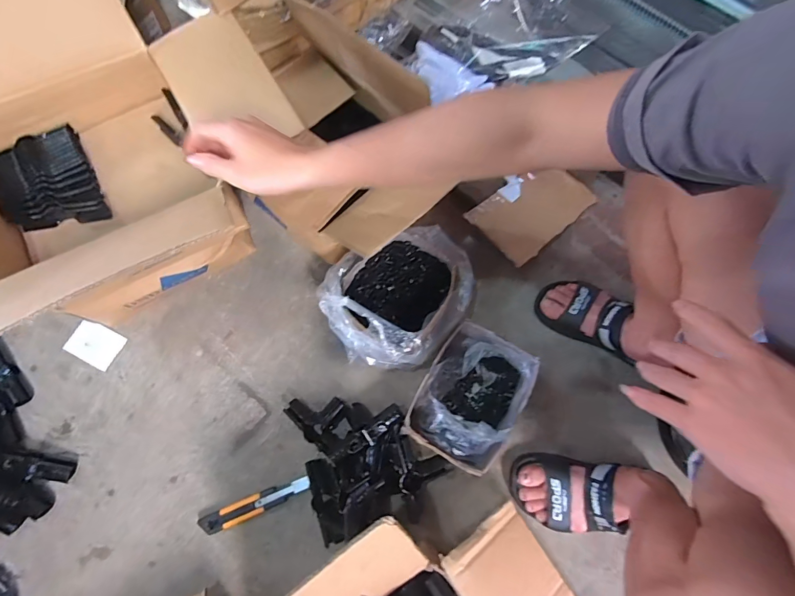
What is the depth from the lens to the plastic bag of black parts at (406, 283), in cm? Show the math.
Edges: (317, 295), (475, 295)
Physical size across the view ≈ 27.9 cm
Size in pixels = 475 − 317 = 158 px
Focal length ≈ 400 px
Depth = focal length × physical size ÷ size in pixels = 400 × 27.9 ÷ 158 = 70.6 cm
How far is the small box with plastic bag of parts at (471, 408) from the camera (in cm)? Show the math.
Edges: (505, 340), (439, 455)
Physical size across the view ≈ 22.1 cm
Size in pixels = √((505 − 439)² + (455 − 340)²) = 133 px
Depth = focal length × physical size ÷ size in pixels = 400 × 22.1 ÷ 133 = 66.5 cm
